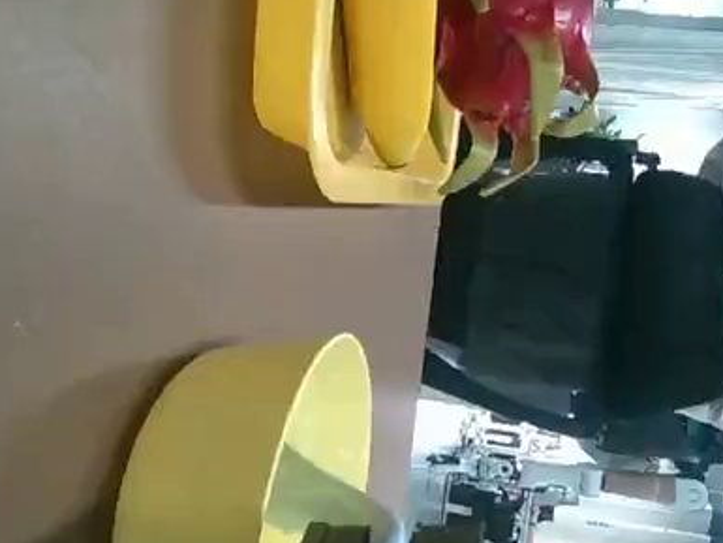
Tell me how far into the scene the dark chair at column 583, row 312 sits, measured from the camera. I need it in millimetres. I'd estimate 1115 millimetres.
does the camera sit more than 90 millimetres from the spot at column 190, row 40 Yes.
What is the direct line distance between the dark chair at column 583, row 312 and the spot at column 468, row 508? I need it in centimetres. Roughly 536.2 centimetres.
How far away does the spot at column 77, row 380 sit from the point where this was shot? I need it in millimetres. Around 183 millimetres.
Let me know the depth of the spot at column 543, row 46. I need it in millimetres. It's about 330 millimetres away.
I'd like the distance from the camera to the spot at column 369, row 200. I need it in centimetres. Estimated at 29.8 centimetres.
